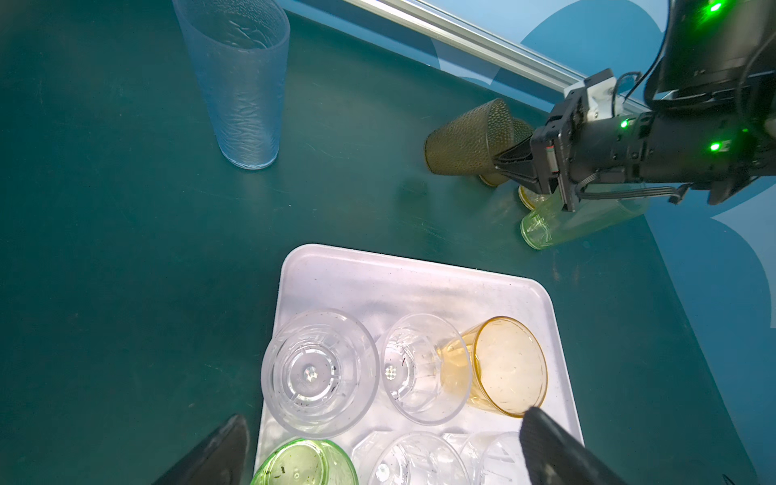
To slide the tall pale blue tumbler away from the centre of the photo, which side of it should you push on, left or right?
right
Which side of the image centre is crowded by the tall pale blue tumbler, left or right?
left
